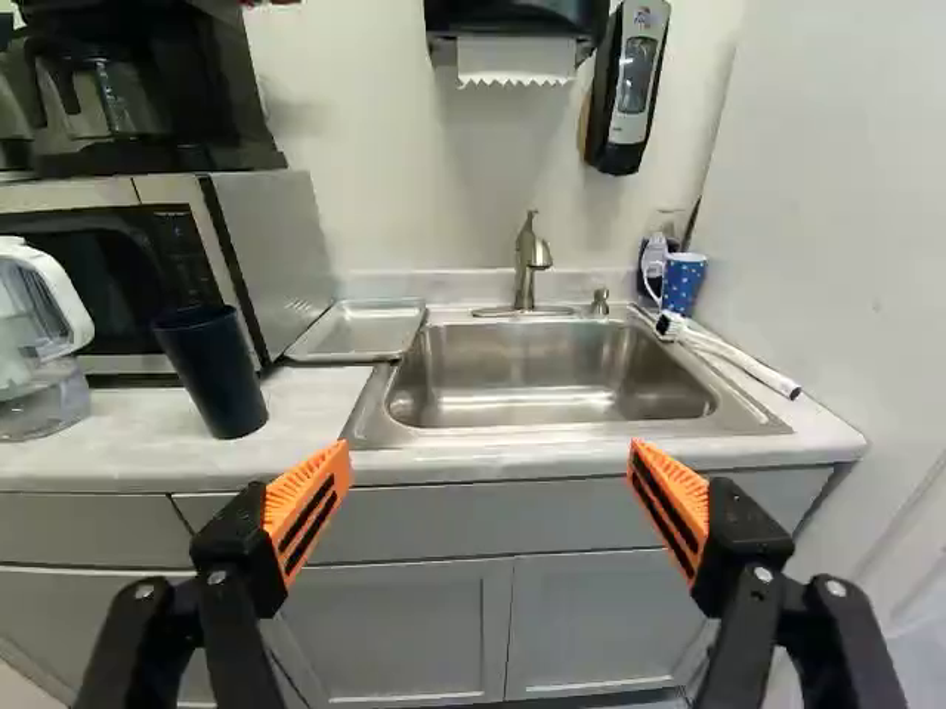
Prompt: In image coordinates where y increases downward, which object has the bigger y value: the dark cup or the black coffee maker?
Response: the dark cup

Prompt: Which side of the image is free of the dark cup, left or right?
Response: right

